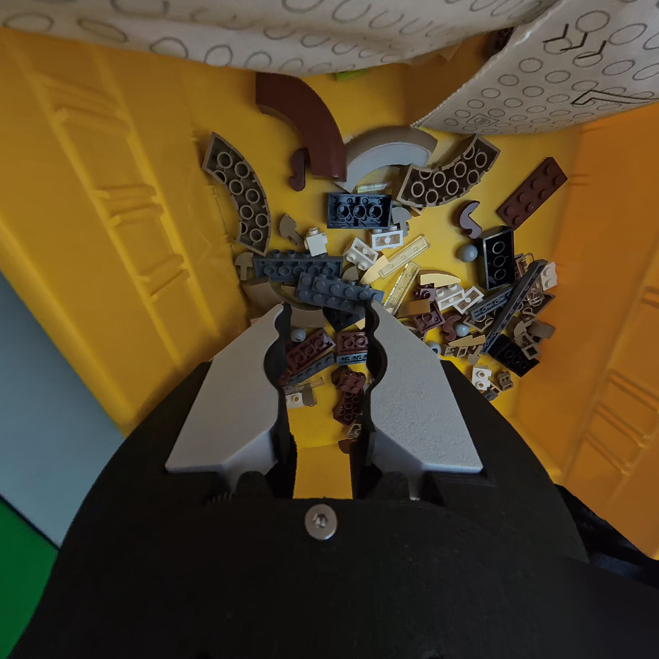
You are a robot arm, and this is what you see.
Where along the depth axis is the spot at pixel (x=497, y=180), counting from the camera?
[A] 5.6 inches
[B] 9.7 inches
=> A
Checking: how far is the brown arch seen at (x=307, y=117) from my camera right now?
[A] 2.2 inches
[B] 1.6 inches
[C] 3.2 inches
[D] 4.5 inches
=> D
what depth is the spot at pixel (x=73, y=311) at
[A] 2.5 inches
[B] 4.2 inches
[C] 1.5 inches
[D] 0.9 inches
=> A
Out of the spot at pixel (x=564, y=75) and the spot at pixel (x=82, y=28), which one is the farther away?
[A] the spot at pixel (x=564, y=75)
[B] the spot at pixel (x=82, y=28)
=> A
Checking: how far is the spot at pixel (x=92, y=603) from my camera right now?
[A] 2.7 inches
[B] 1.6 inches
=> B
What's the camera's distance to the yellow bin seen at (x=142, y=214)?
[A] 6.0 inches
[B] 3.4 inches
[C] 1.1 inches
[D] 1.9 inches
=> B
